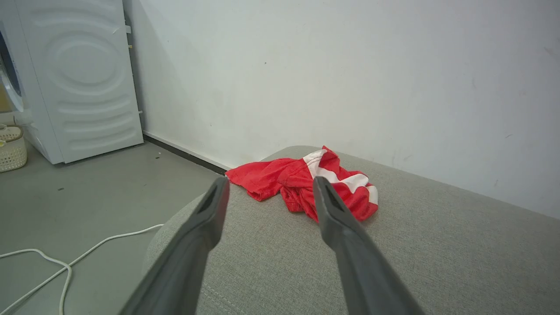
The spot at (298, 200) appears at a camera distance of 33 centimetres.
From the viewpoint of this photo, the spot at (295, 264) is 27 centimetres away.
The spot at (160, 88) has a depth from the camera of 125 centimetres.
